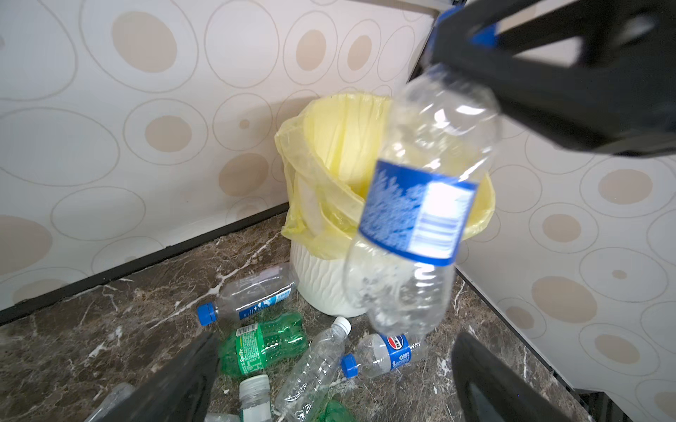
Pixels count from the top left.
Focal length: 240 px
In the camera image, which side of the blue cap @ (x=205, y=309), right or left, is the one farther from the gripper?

left

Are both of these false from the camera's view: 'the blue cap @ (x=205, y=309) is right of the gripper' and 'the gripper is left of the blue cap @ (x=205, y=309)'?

yes

